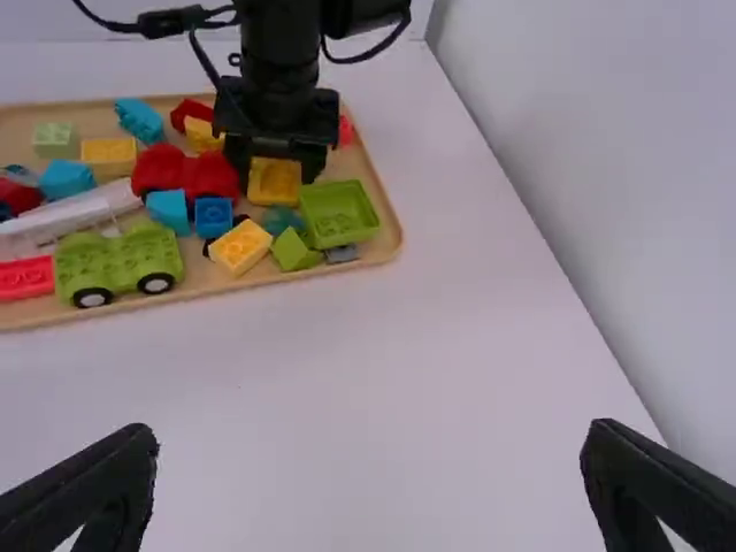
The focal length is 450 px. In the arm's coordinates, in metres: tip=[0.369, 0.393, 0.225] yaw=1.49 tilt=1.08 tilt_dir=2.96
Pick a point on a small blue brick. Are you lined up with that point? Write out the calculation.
Small blue brick: at (64, 178)
Spot straight below the gripper: (303, 551)
Error right in the image ≈ -0.237 m
Error up in the image ≈ 0.278 m
Image right, in the arm's axes = (cos(yaw), sin(yaw)) = (cos(1.49), sin(1.49)) = (0.081, 0.997)
Image up, in the arm's axes = (-sin(yaw), cos(yaw)) = (-0.997, 0.081)
Move = error right × image right + error up × image up = -0.237 × (0.081, 0.997) + 0.278 × (-0.997, 0.081) = (-0.296, -0.214) m
New position = tip + move = (0.369, 0.393) + (-0.296, -0.214) = (0.073, 0.179) m
Distance to move = √((-0.296)² + (-0.214)²) = 0.365 m
Lined up (within 0.02 m)? 0.365 ≥ 0.02, so no
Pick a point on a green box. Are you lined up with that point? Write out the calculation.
Green box: at (338, 212)
Spot straight below the gripper: (303, 551)
Error right in the image ≈ 0.009 m
Error up in the image ≈ 0.279 m
Image right, in the arm's axes = (cos(yaw), sin(yaw)) = (cos(1.49), sin(1.49)) = (0.081, 0.997)
Image up, in the arm's axes = (-sin(yaw), cos(yaw)) = (-0.997, 0.081)
Move = error right × image right + error up × image up = 0.009 × (0.081, 0.997) + 0.279 × (-0.997, 0.081) = (-0.277, 0.032) m
New position = tip + move = (0.369, 0.393) + (-0.277, 0.032) = (0.092, 0.425) m
Distance to move = √((-0.277)² + 0.032²) = 0.279 m
Lined up (within 0.02 m)? 0.279 ≥ 0.02, so no
